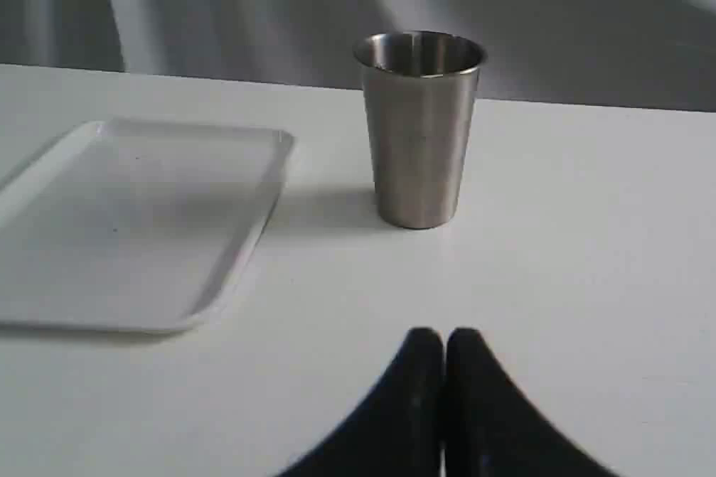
I'm about to grab the cup. How wide is it (millimeters)? Reply in plain English.
Answer: That'd be about 70 mm.
Guess the length of the cup. (in millimeters) Reply in plain English.
Answer: It comes to about 138 mm.
